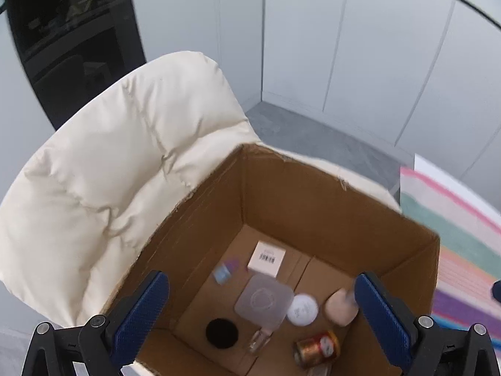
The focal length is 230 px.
Query: More than 2 centimeters wide: is that true of the pale carton?
A) No
B) Yes
Result: B
Query: Depth-wise, which is further back, the white round lid or the cardboard box?
A) the white round lid
B) the cardboard box
Result: A
Query: Order the small bottle and the frosted square case by distance to the camera: which is closest?
A) the small bottle
B) the frosted square case
Result: B
